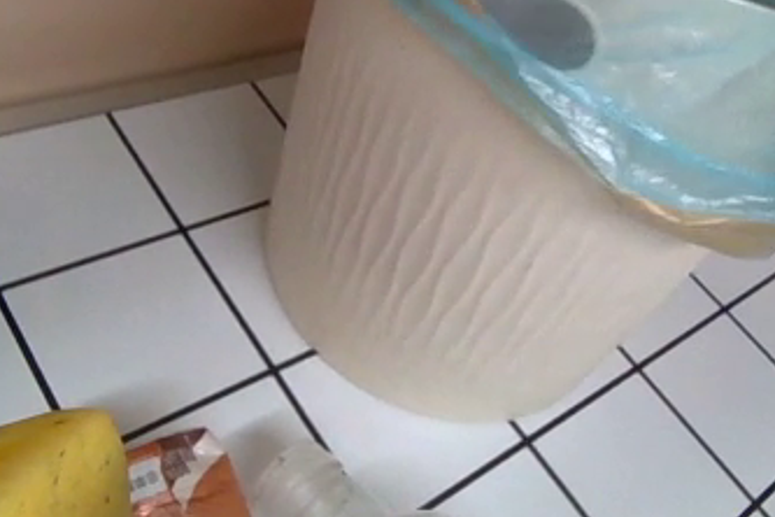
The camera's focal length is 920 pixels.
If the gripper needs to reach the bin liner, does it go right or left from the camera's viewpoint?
Right.
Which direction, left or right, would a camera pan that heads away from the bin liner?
Left.
